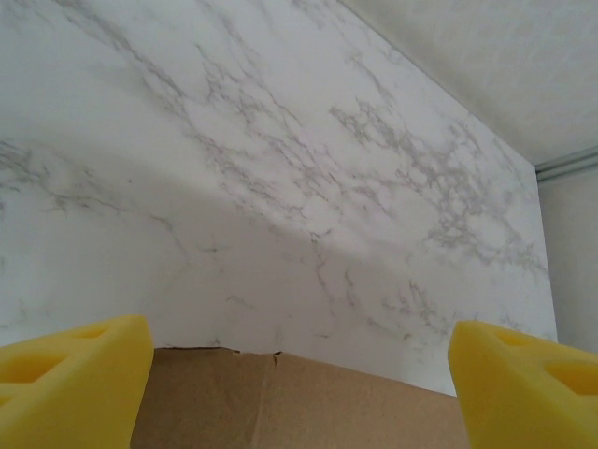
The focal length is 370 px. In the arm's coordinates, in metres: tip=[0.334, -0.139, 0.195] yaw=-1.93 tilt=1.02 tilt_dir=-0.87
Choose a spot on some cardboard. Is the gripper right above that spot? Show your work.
Cardboard: pixel (210, 398)
Going straight down, the gripper lands at: (125, 338)
Offset right in the image ≈ 0.060 m
Offset up in the image ≈ -0.038 m
Image right, in the arm's axes = (cos(yaw), sin(yaw)) = (cos(-1.93), sin(-1.93)) = (-0.352, -0.936)
Image up, in the arm's axes = (-sin(yaw), cos(yaw)) = (0.936, -0.352)
Move = offset right * image right + offset up * image up = 0.060 * (-0.352, -0.936) + (-0.038) * (0.936, -0.352) = (-0.057, -0.043) m
Goal = tip + move = (0.334, -0.139) + (-0.057, -0.043) = (0.277, -0.182) m
Distance to move = sqrt((-0.057)^2 + (-0.043)^2) = 0.071 m
Lined up (within 0.02 m)? 0.071 >= 0.02, so no
